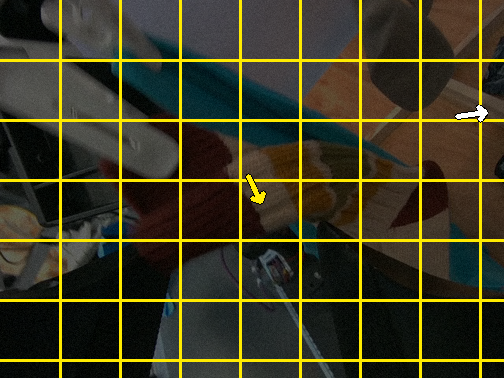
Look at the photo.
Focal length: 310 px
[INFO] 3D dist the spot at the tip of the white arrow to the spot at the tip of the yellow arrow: 43.3cm
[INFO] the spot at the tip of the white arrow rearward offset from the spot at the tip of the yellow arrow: 28.4cm
